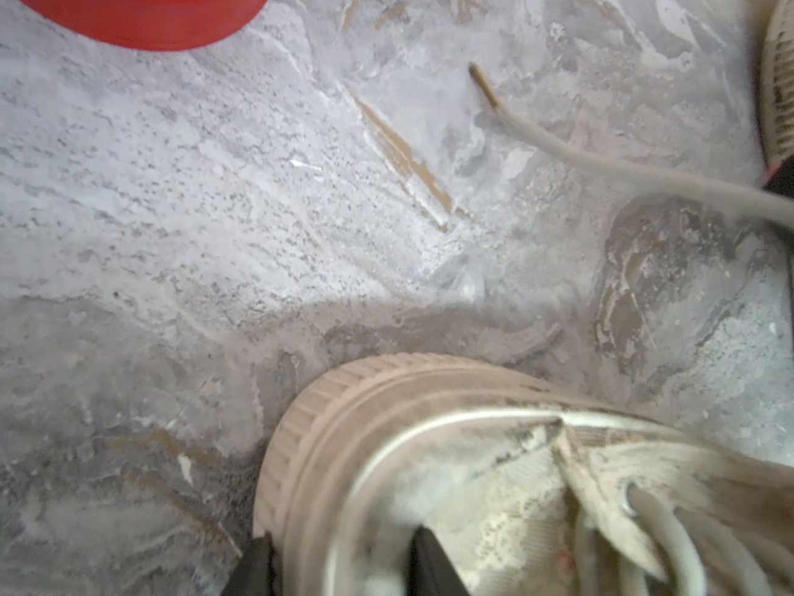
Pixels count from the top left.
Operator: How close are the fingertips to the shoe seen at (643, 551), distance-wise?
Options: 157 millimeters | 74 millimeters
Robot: 74 millimeters
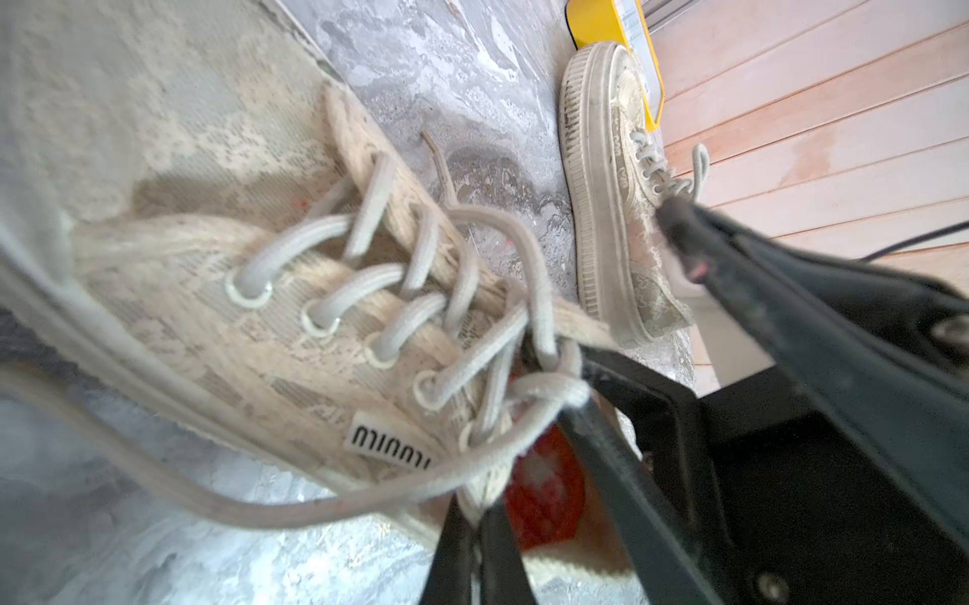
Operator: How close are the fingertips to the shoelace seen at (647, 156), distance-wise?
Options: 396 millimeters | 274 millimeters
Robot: 274 millimeters
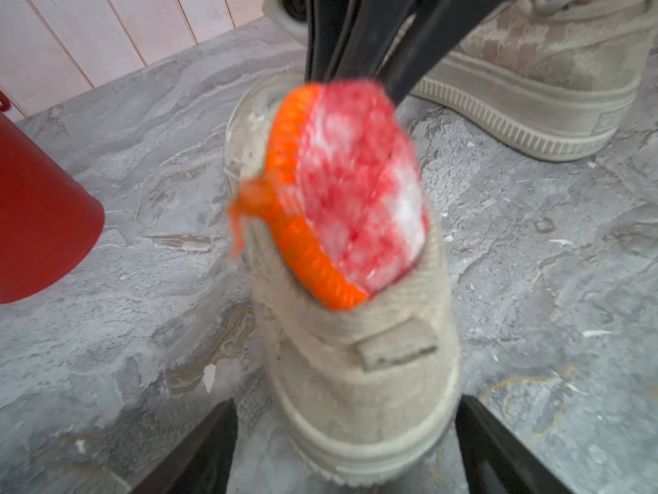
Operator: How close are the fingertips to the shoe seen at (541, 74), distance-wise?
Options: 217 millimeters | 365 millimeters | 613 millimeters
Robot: 217 millimeters
